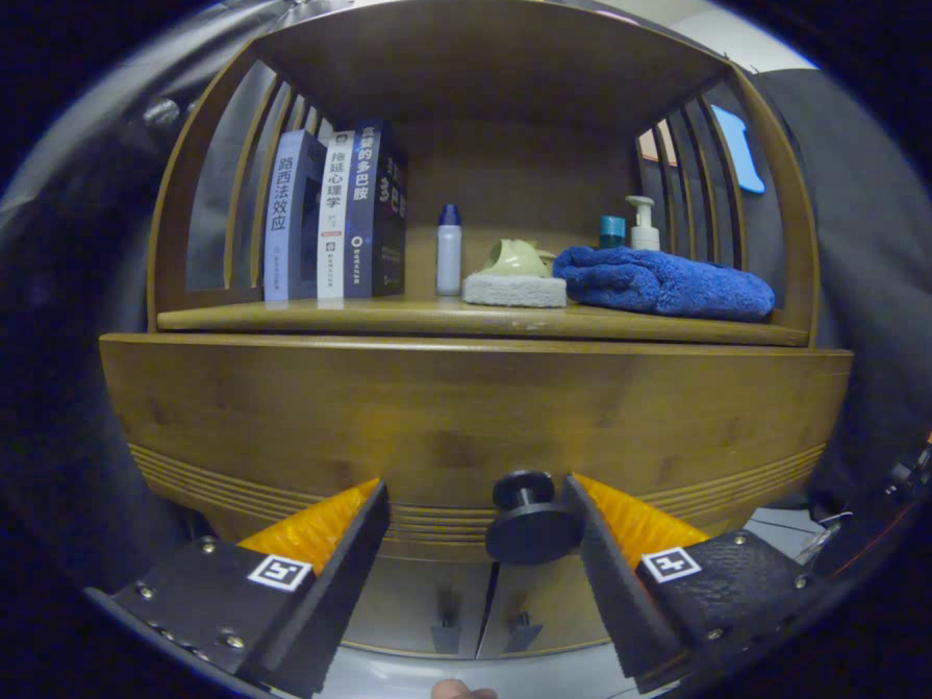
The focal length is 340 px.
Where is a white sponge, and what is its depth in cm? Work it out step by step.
Pixel: (487, 289)
Endpoints: (463, 288), (565, 293)
Size in pixels = √((565 - 463)² + (293 - 288)²) = 102 px
True size ≈ 7.1 cm
Depth = focal length · true size / size in pixels = 340 · 7.1 / 102 = 23.7 cm
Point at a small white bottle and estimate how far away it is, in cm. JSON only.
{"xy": [450, 223], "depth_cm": 40.8}
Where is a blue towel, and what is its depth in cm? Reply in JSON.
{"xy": [621, 278], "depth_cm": 23.4}
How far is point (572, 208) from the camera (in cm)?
49.6
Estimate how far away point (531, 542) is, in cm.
11.7
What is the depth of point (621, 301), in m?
0.240
